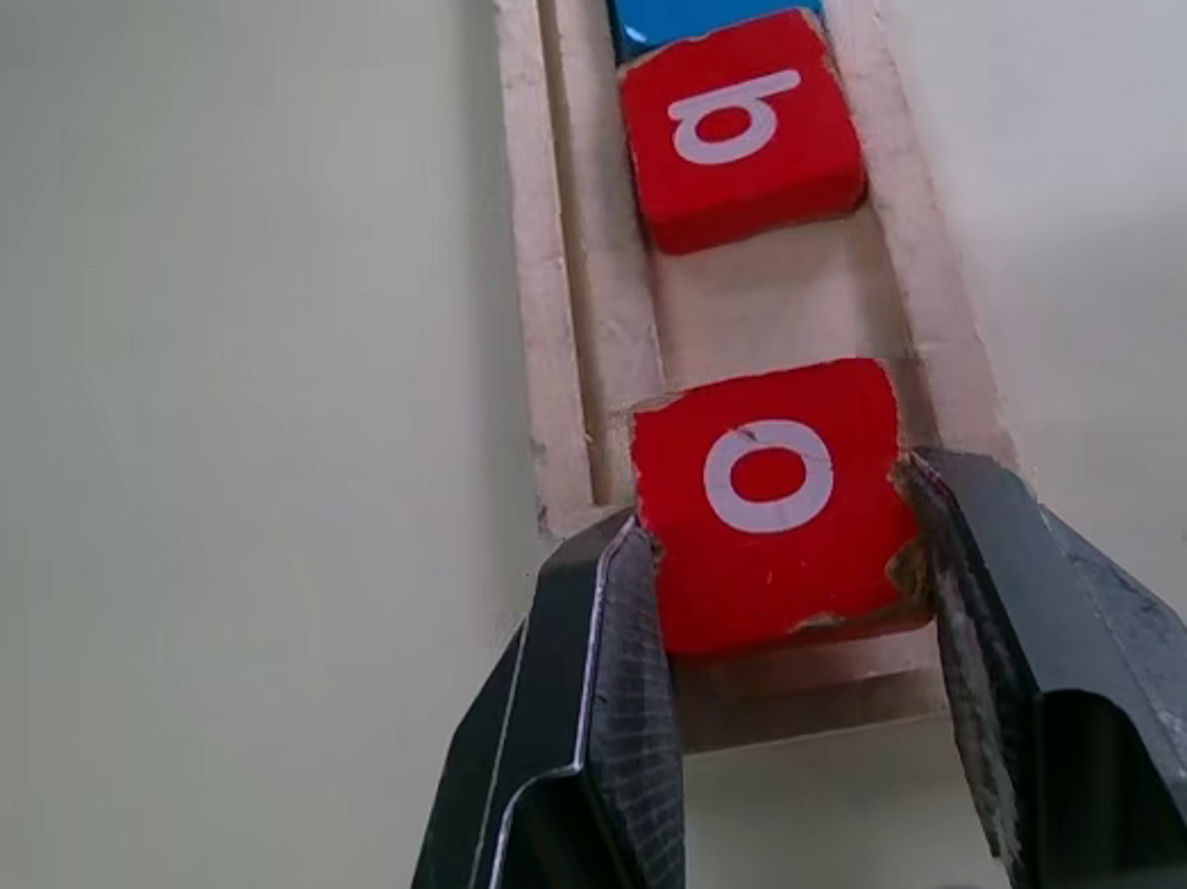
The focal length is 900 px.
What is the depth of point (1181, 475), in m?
0.118
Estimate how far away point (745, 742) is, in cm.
10.8
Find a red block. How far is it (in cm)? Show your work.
Location: (743, 137)
Endpoints: (633, 158), (844, 104)
Span in the image = sqrt((844 - 633)**2 + (158 - 104)**2) = 218 px
Physical span ~ 3.1 cm
Distance from the camera = focal length * physical span / span in the image = 900 * 3.1 / 218 = 12.8 cm
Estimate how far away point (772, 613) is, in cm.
9.5
